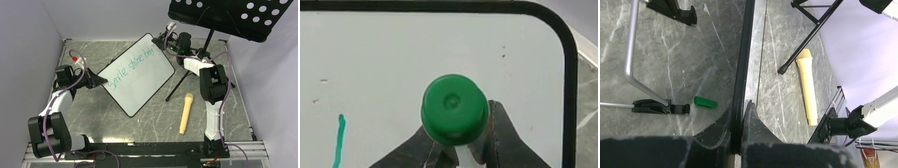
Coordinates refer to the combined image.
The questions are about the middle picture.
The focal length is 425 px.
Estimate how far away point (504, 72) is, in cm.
18.8
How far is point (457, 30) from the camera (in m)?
0.191
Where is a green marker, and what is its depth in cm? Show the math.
Location: (454, 109)
Edges: (454, 74), (454, 146)
Span in the image = 146 - 74 = 72 px
Actual span ~ 1.6 cm
Depth = focal length * actual span / span in the image = 425 * 1.6 / 72 = 9.4 cm
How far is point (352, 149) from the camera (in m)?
0.194
